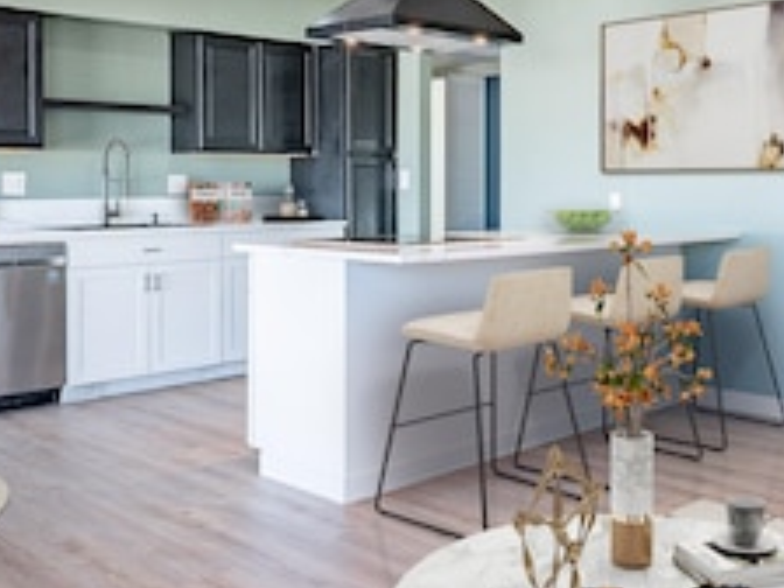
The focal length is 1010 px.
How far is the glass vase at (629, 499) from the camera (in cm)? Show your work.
Edges: (632, 429), (632, 571)
Actual size ≈ 28.9 cm
Size in pixels = 571 − 429 = 142 px
Depth = focal length × actual size / size in pixels = 1010 × 28.9 / 142 = 205.6 cm
